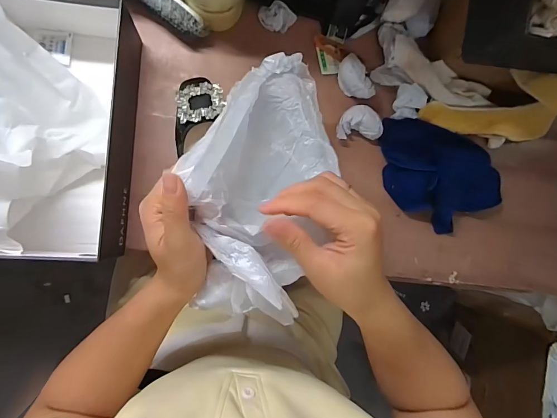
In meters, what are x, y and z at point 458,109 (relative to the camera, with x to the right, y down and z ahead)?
(0.256, -0.142, 0.488)

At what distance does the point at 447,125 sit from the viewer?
514 millimetres

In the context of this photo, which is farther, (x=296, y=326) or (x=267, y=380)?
(x=296, y=326)

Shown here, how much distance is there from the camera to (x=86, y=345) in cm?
32.1

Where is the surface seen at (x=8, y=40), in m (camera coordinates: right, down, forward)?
(-0.266, -0.166, 0.323)

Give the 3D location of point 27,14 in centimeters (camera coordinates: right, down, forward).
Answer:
(-34.1, -26.4, 44.5)

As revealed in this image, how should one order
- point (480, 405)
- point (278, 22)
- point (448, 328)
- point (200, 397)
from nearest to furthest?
point (200, 397), point (278, 22), point (480, 405), point (448, 328)

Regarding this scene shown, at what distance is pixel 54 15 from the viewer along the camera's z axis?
45.8 cm

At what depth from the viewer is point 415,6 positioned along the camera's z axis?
48.1 cm

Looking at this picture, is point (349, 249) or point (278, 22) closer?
point (349, 249)

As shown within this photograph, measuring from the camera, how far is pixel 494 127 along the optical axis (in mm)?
525

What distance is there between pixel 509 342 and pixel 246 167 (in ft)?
3.252

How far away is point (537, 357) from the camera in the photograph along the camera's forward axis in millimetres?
887

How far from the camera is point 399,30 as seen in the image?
1.613ft

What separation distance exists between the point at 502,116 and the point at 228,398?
540 millimetres

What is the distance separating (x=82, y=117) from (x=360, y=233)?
1.167ft

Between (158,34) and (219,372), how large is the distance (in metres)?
0.440

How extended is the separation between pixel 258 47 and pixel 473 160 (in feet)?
1.125

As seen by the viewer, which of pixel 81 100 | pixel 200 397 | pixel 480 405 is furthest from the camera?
pixel 480 405

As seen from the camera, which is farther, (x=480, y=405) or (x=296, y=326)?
(x=480, y=405)

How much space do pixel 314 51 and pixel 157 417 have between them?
0.479 meters

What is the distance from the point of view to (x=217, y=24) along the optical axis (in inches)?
18.03

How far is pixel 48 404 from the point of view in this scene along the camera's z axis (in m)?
0.313
